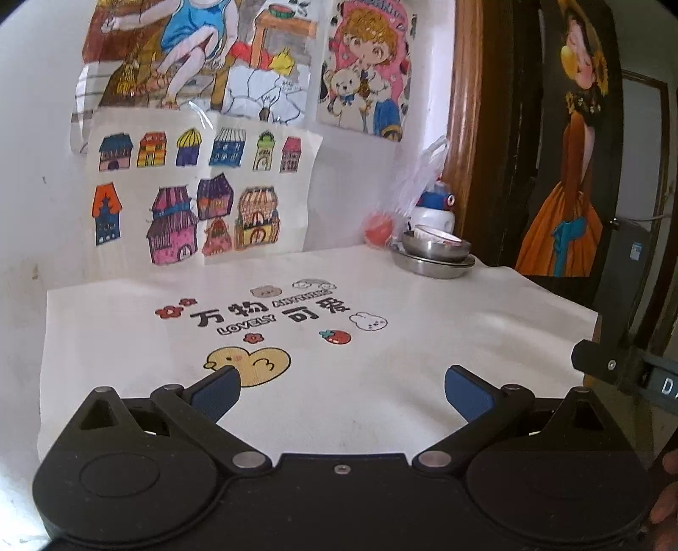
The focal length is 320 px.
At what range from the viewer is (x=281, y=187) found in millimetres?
508

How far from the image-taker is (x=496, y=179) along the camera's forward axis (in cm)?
76.8

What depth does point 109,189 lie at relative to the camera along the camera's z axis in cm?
31.5

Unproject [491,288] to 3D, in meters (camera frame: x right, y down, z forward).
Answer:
(0.259, -0.007, 0.508)

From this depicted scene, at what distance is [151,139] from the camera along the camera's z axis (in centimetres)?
33.0

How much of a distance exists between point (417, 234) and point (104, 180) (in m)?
0.490

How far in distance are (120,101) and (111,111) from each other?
0.018 m

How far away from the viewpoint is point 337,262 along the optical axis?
54.7cm

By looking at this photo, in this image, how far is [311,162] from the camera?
52.6 centimetres

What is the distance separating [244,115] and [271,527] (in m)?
0.500

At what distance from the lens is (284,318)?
335mm

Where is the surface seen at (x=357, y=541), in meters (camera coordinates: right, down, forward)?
(0.002, 0.039, 0.039)

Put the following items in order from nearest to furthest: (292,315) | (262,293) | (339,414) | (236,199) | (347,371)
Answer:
(339,414)
(347,371)
(292,315)
(262,293)
(236,199)

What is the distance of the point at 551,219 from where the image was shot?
2.972 feet

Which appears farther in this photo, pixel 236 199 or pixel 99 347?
pixel 236 199

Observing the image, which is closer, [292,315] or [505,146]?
[292,315]

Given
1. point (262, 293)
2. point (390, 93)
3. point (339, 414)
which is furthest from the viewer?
point (390, 93)

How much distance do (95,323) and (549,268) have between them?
1274 millimetres

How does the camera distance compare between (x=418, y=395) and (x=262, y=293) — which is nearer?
(x=418, y=395)

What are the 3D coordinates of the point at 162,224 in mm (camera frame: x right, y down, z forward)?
(-254, -96, 389)

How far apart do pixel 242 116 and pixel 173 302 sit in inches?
11.47

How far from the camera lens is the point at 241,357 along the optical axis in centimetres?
25.9

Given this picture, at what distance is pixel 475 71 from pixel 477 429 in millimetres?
797
